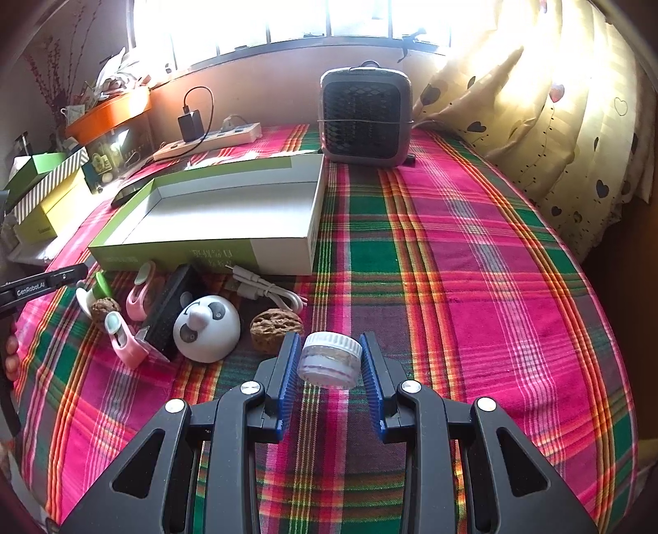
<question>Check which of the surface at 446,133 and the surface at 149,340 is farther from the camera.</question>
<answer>The surface at 446,133 is more distant.</answer>
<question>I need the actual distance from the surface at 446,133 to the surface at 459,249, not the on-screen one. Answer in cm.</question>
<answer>Roughly 42.3 cm.</answer>
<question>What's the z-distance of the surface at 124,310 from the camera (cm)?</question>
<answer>The depth is 16.6 cm.</answer>
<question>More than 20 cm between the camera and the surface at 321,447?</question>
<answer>no</answer>
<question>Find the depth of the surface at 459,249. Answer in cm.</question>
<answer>19.3 cm, roughly.</answer>
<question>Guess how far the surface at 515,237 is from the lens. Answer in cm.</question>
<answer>It's roughly 20.4 cm from the lens.</answer>
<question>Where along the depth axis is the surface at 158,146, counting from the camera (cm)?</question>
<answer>Around 56.0 cm.</answer>
